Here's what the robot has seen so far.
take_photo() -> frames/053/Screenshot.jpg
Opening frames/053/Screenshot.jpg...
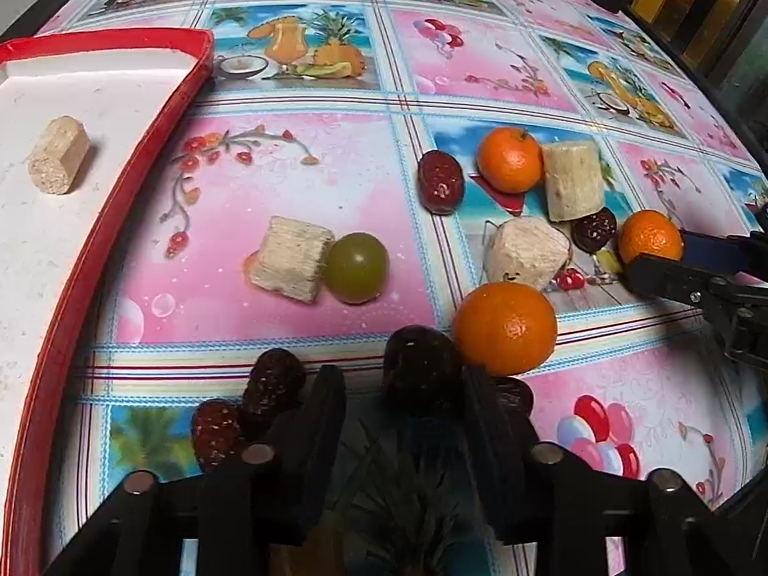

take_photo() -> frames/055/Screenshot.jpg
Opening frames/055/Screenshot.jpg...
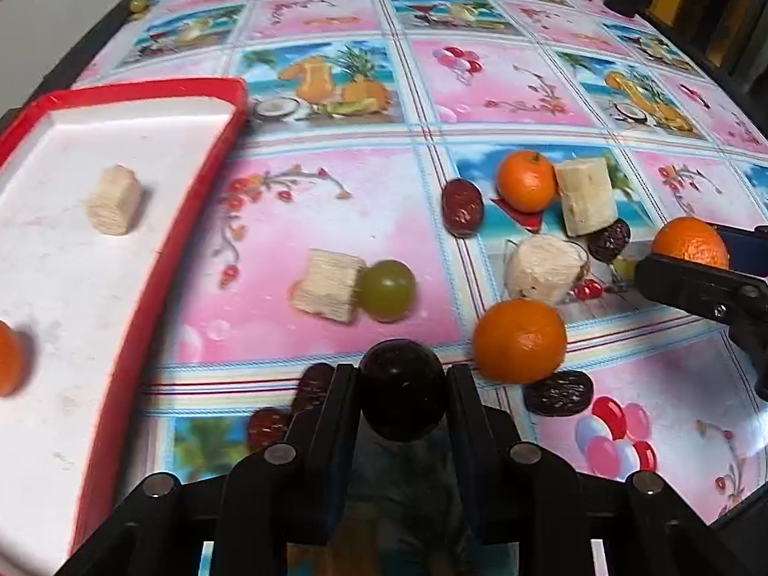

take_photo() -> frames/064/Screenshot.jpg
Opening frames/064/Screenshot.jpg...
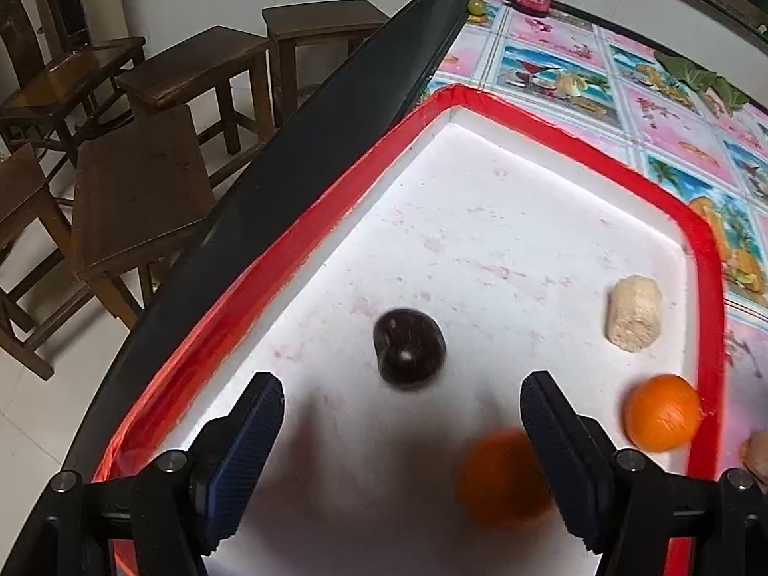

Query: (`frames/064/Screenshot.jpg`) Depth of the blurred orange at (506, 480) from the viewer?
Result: 0.112 m from the camera.
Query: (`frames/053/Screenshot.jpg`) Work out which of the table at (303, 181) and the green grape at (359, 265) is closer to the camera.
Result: The green grape is nearer the lens.
